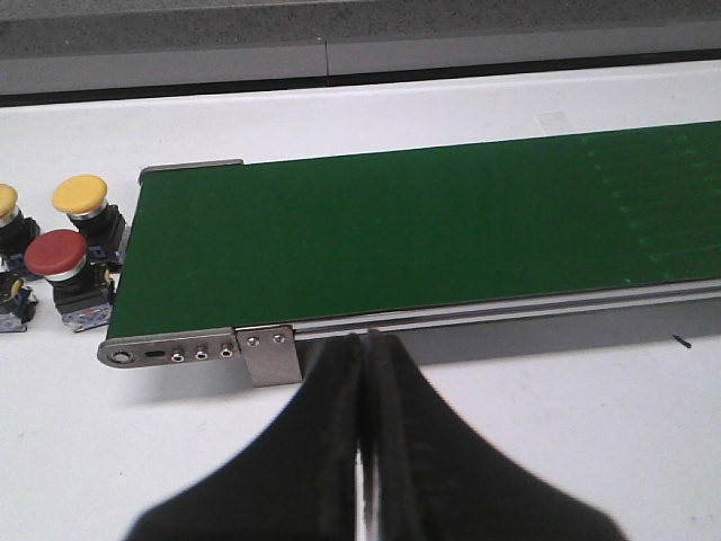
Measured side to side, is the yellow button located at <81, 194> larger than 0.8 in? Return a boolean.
True
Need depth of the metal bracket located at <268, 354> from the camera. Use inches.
13.8 in.
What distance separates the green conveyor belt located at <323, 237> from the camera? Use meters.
Maybe 0.378 m.
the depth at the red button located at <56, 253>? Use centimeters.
36.6 cm.
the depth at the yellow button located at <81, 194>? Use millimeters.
About 403 mm from the camera.
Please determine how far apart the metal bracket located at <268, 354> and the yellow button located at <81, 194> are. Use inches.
I'd say 7.3 in.
